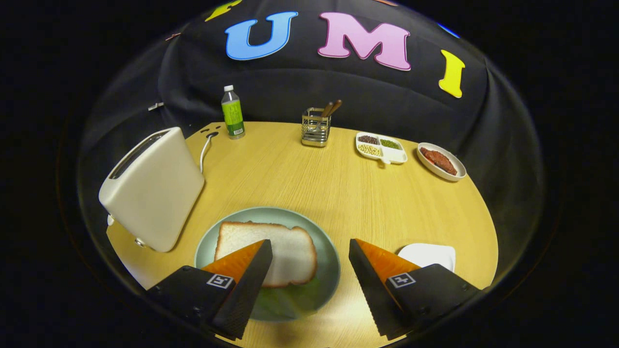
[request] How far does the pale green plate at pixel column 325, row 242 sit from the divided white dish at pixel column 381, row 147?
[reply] 36.5 cm
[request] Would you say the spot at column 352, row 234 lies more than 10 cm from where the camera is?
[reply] yep
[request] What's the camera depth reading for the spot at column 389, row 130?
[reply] 60.0 cm
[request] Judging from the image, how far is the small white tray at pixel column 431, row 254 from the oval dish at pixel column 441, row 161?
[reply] 36.3 cm
